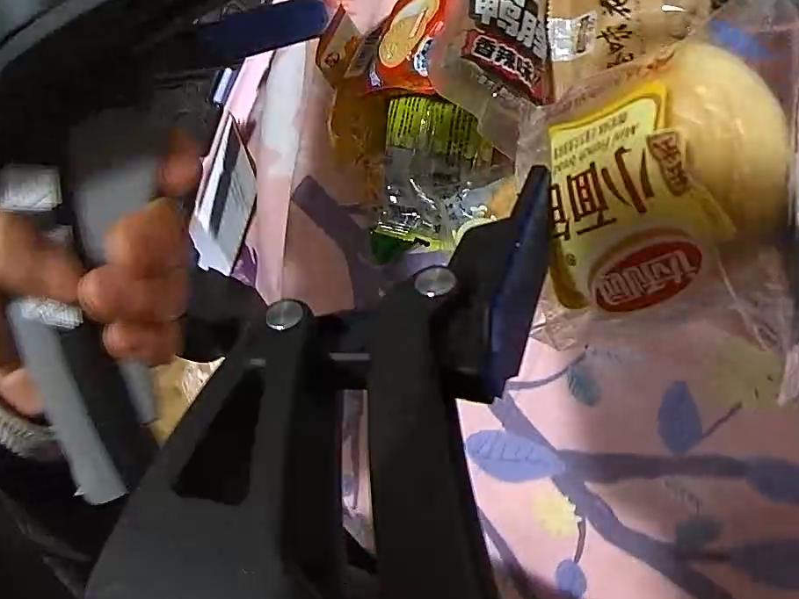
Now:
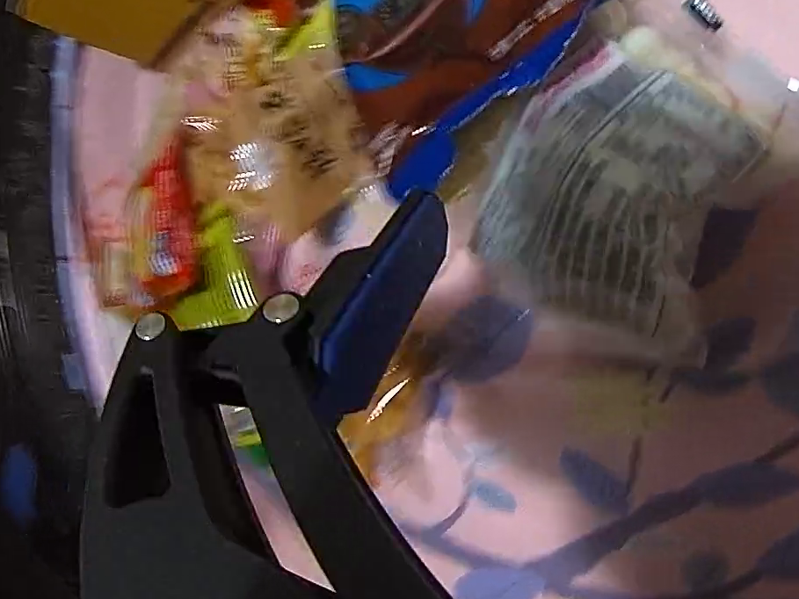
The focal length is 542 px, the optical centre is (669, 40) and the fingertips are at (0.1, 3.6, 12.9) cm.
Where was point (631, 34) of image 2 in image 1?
out of view
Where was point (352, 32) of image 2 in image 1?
out of view
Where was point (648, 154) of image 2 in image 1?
out of view
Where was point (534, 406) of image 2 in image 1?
[685, 337]
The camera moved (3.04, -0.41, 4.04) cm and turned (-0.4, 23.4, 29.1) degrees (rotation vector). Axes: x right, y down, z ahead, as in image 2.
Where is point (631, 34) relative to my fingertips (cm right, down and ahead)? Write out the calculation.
In image 1: out of view, so can't triangulate
Estimated depth ≈ 14.1 cm
Right of the camera = (x − centre x) × depth / focal length = (631 − 669) × 14.1 / 542 = -1.0 cm
Down from the camera = (y − centre y) × depth / focal length = (34 − 40) × 14.1 / 542 = -0.2 cm
From the fingertips = (right, down, depth) − fingertips = (-1.0, -0.2, 14.1) − (0.1, 3.6, 12.9) = (-1.1, -3.8, 1.2) cm
Would closing now pinch that exact spot? no
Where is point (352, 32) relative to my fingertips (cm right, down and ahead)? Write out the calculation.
In image 1: out of view, so can't triangulate
Estimated depth ≈ 13.5 cm
Right of the camera ≈ -9.0 cm
Down from the camera ≈ -0.2 cm
From the fingertips = (right, down, depth) − fingertips = (-9.0, -0.2, 13.5) − (0.1, 3.6, 12.9) = (-9.1, -3.8, 0.6) cm
Would closing now pinch that exact spot? no
